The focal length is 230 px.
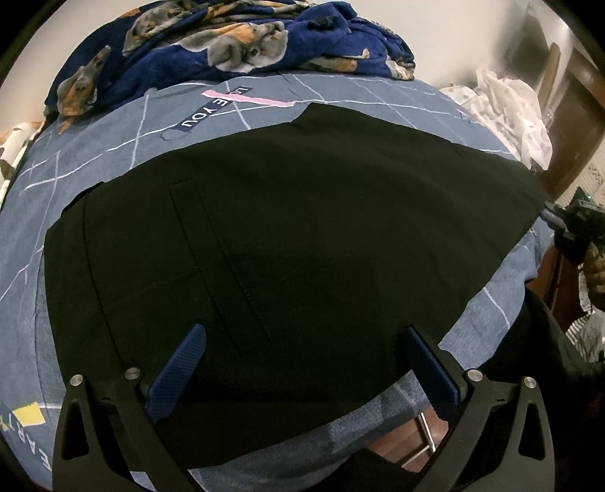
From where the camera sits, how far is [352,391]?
0.322 ft

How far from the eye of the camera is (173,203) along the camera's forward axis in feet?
0.43

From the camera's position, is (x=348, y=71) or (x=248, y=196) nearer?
(x=248, y=196)

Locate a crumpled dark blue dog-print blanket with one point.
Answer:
(212,45)

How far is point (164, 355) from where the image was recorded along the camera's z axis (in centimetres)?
8.8

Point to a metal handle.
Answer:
(427, 431)

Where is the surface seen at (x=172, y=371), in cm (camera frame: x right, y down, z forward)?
(-4.8, 4.2, 6.7)

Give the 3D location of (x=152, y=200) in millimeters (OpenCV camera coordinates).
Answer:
(-101, -37, 130)

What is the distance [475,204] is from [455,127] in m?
0.29

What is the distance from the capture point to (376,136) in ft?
0.72

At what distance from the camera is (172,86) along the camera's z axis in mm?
242

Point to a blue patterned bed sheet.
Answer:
(98, 151)

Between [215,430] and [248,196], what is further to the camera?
[248,196]

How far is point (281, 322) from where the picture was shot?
109 millimetres

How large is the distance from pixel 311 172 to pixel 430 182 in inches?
4.89

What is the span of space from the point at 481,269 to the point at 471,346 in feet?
0.22

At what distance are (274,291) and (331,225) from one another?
5.6cm

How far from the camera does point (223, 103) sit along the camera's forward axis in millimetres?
242

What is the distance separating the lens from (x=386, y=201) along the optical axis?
16.5 cm

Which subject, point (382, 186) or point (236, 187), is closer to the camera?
point (236, 187)
